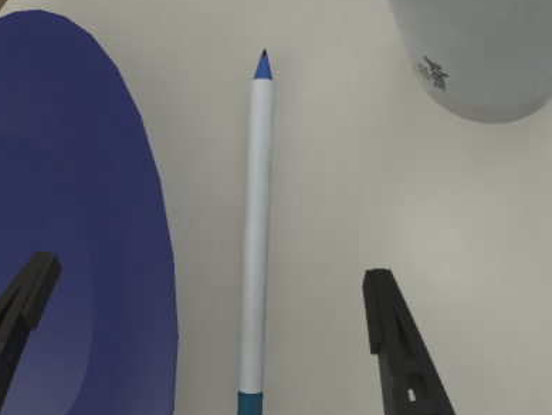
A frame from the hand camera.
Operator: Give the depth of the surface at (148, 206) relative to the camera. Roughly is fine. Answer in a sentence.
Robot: The surface at (148, 206) appears at a camera distance of 122mm.
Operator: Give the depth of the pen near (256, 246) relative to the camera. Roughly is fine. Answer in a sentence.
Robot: The pen near (256, 246) appears at a camera distance of 123mm.
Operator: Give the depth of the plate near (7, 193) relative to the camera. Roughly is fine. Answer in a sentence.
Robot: The plate near (7, 193) appears at a camera distance of 177mm.
